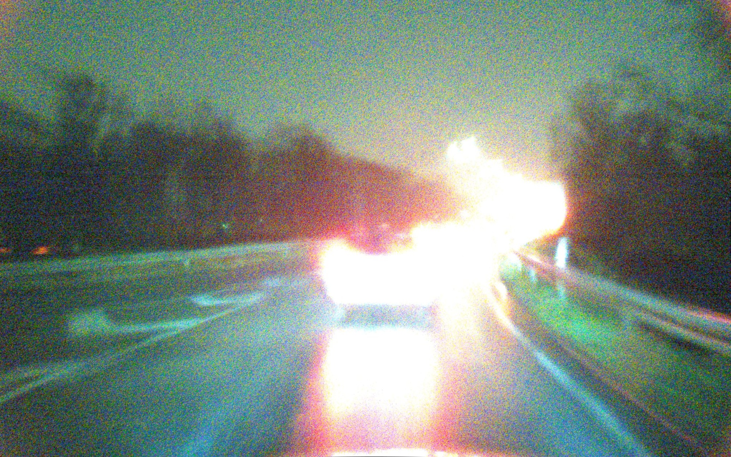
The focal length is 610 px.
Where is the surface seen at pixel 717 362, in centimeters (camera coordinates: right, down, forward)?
(370, 140, 657)

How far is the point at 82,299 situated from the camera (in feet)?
44.3

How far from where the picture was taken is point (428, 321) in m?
9.87

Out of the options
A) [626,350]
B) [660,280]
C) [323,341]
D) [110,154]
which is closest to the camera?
[626,350]

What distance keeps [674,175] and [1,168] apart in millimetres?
43789

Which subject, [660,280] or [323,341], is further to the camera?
[660,280]

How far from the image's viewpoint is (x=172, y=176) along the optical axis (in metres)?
54.2

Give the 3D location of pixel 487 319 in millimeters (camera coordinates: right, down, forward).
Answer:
(1947, 1513, 10292)

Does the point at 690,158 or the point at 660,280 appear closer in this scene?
the point at 690,158

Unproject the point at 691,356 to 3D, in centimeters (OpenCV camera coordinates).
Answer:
(378, 149, 726)

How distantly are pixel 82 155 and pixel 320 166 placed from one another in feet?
87.9

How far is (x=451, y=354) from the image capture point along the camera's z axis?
737cm

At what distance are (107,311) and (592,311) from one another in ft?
28.6

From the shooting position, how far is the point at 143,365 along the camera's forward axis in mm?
6785

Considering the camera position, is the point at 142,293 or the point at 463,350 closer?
the point at 463,350

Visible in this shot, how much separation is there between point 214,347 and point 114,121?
4438cm

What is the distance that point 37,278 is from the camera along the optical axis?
16268 millimetres

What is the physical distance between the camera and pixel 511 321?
401 inches

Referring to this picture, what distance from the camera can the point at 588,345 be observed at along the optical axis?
767cm

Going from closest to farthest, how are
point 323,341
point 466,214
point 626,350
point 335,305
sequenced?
point 626,350 → point 323,341 → point 335,305 → point 466,214

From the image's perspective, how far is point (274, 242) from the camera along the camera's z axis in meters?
28.6

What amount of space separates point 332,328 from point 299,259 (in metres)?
20.6

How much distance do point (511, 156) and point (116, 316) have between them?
172ft
